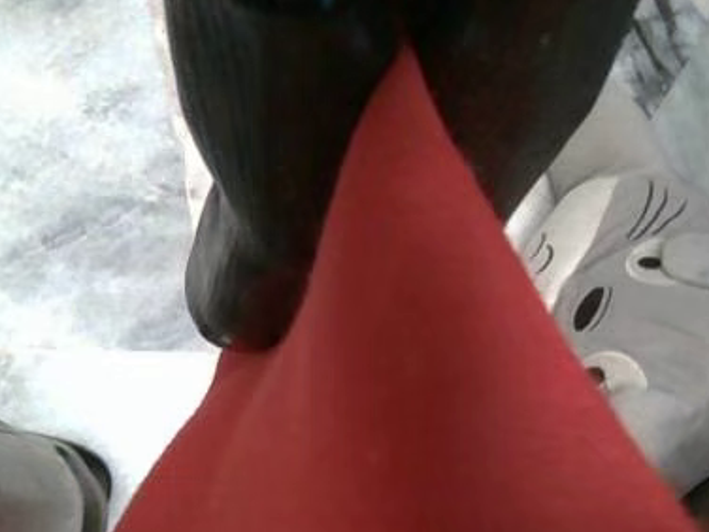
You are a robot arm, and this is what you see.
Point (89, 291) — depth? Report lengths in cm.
60 cm
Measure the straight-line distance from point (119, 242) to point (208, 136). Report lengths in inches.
23 in
